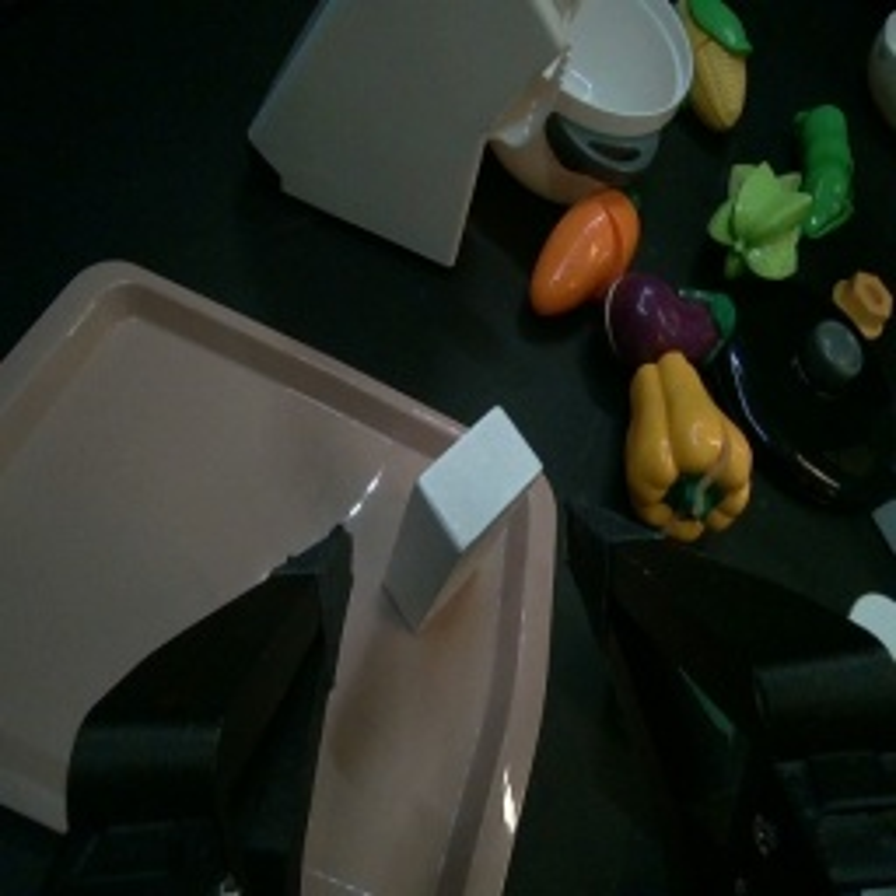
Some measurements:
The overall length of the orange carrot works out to 7.1 centimetres.
